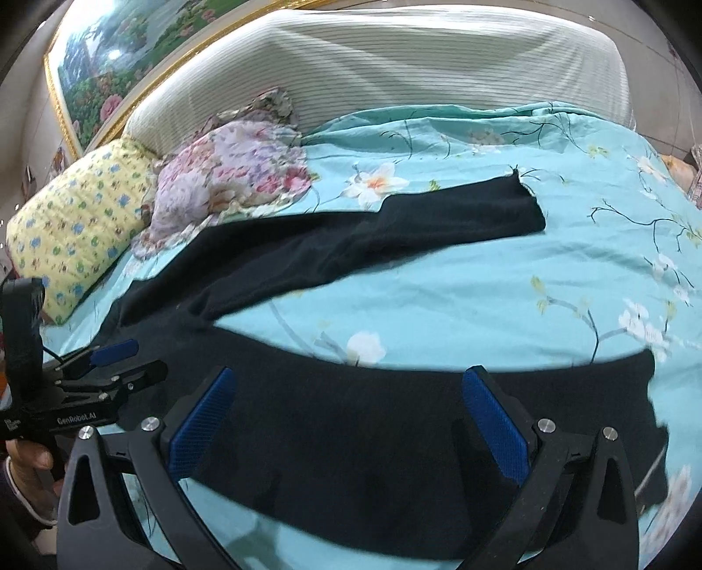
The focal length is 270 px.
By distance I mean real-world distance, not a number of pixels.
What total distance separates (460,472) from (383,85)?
0.579 m

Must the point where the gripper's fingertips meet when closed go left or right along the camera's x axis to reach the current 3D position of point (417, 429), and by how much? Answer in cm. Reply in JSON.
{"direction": "right", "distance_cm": 3.6}

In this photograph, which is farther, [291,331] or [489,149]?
[489,149]

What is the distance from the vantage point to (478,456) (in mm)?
106

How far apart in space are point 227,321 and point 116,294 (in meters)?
0.381

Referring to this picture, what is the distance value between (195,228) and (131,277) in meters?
0.187

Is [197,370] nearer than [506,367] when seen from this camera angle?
No

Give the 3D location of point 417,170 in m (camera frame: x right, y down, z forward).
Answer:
(0.107, -0.185, 0.380)

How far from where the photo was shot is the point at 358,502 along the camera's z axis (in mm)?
113

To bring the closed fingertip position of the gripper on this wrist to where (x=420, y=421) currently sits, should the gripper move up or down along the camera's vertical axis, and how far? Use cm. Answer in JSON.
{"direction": "down", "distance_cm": 3.6}

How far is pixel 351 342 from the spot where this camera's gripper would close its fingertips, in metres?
0.077

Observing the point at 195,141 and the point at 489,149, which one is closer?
the point at 489,149

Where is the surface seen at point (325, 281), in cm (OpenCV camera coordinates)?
(-2.4, -0.8, 27.3)

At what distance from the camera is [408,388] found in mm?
151

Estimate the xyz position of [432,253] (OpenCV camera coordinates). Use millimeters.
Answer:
(79, -35, 246)

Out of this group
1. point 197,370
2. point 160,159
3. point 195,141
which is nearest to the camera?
point 197,370

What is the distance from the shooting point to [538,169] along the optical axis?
0.904 ft

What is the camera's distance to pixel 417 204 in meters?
0.284

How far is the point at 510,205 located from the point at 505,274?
8.6 cm

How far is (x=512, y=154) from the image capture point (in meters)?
0.332

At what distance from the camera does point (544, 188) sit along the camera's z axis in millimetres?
248

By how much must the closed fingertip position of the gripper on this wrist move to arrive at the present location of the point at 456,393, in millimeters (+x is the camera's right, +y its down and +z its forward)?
(60, 22, 7)

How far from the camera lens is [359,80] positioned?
16.10 inches

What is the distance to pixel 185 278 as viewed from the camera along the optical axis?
0.320 m

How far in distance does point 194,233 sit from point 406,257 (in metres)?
0.430

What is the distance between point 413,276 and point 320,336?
3.77 inches

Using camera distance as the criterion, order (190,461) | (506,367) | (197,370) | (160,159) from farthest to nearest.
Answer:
(160,159), (197,370), (506,367), (190,461)
